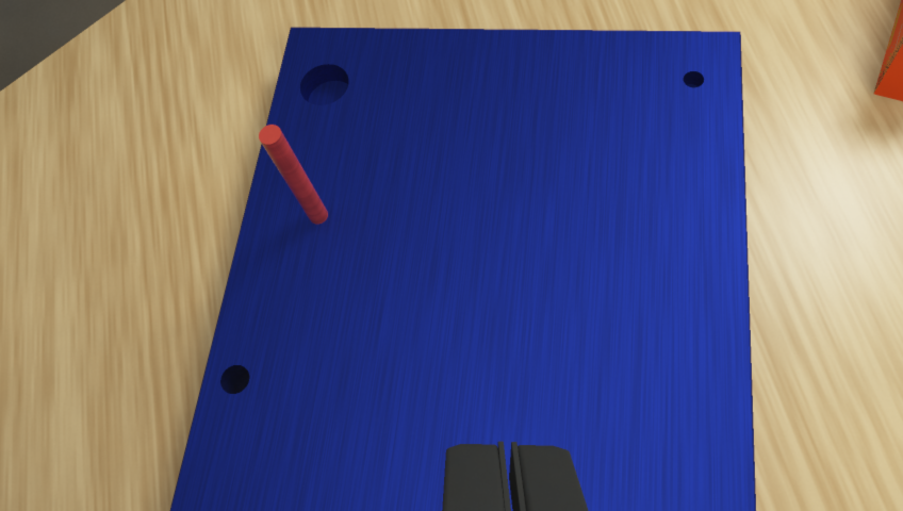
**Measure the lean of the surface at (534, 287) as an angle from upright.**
Approx. 90°.

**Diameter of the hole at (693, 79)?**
Approx. 6 millimetres.

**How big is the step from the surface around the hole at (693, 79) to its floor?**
Approx. 7 millimetres.

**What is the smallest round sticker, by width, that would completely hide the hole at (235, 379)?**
Approx. 8 millimetres.

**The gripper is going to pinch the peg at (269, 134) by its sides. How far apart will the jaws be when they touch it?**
Approx. 6 millimetres.

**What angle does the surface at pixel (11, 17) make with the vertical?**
Approx. 0°.

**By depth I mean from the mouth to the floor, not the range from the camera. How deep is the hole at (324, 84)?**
Approx. 9 millimetres.

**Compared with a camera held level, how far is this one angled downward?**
Approx. 64°.

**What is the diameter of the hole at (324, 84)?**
Approx. 16 millimetres.

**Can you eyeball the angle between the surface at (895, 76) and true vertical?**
Approx. 0°.

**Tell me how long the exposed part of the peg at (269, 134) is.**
Approx. 44 millimetres.

